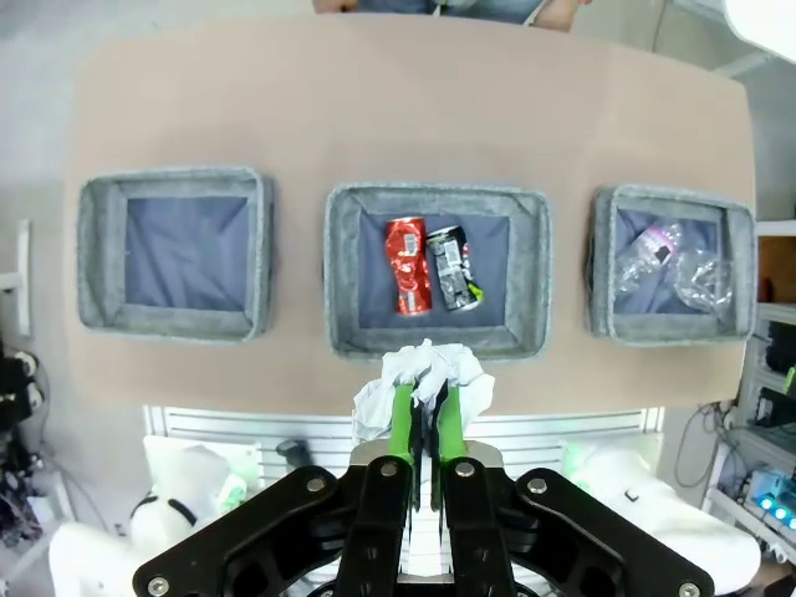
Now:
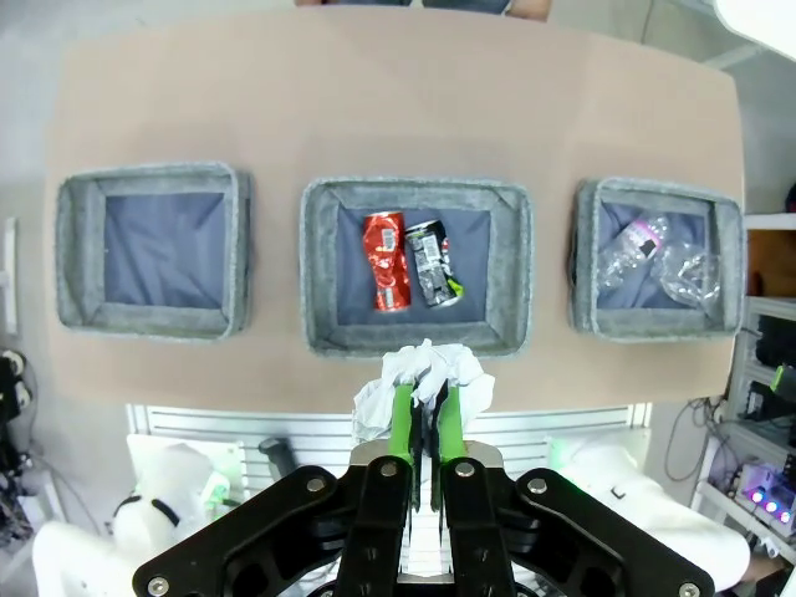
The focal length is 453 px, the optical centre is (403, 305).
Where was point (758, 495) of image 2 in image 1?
[767, 502]
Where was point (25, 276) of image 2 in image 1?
[39, 278]
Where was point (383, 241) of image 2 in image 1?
[405, 246]
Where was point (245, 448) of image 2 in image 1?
[263, 450]
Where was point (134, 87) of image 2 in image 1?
[157, 91]
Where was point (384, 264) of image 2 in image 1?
[406, 268]
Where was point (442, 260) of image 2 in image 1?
[462, 265]
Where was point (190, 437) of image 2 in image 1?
[208, 439]
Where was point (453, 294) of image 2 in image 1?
[473, 298]
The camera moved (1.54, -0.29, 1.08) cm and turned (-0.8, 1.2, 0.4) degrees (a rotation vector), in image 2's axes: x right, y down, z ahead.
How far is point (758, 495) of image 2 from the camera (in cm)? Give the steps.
In image 1: (767, 502)
Lens distortion: too large to triangulate
Depth by eye ≈ 165.6 cm
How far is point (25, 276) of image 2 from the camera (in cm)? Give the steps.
In image 1: (39, 278)
Lens distortion: too large to triangulate
Depth by eye ≈ 138.6 cm
